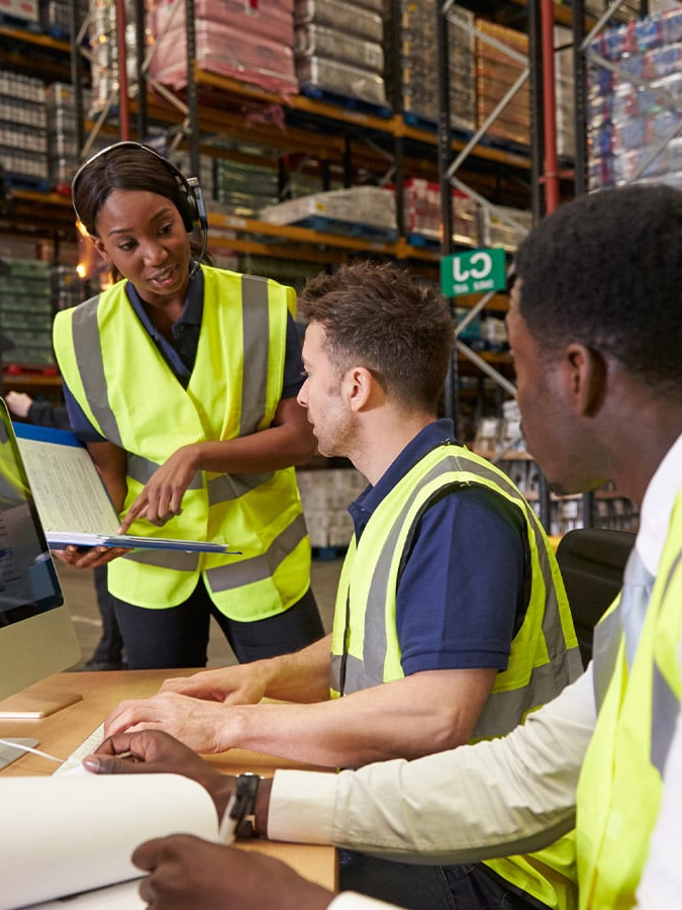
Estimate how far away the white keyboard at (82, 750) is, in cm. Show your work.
Endpoints: (103, 725), (53, 776)
Real span ≈ 9.9 cm
Span in pixels = √((103 - 53)² + (776 - 725)²) = 71 px
Focal length ≈ 970 px
Distance = focal length × real span / span in pixels = 970 × 9.9 / 71 = 135.3 cm
